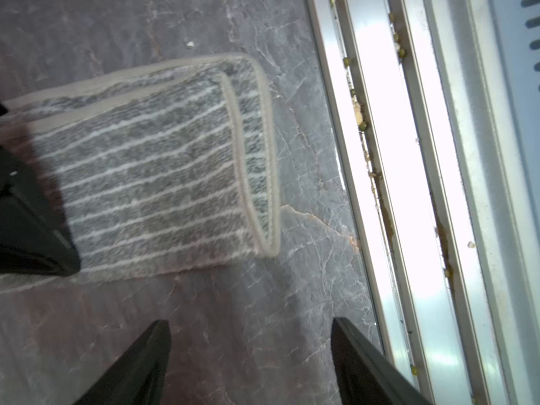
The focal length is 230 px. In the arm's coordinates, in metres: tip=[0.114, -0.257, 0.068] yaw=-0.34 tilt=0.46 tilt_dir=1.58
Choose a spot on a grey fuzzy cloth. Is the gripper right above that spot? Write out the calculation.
Grey fuzzy cloth: at (148, 146)
Going straight down, the gripper lands at: (265, 276)
Offset right in the image ~ -0.084 m
Offset up in the image ~ 0.084 m
Image right, in the arm's axes = (cos(yaw), sin(yaw)) = (cos(-0.34), sin(-0.34)) = (0.943, -0.333)
Image up, in the arm's axes = (-sin(yaw), cos(yaw)) = (0.333, 0.943)
Move = offset right * image right + offset up * image up = -0.084 * (0.943, -0.333) + 0.084 * (0.333, 0.943) = (-0.051, 0.107) m
Target = tip + move = (0.114, -0.257) + (-0.051, 0.107) = (0.063, -0.150) m
Length of the move = sqrt((-0.051)**2 + 0.107**2) = 0.119 m
Lined up (within 0.02 m)? 0.119 >= 0.02, so no
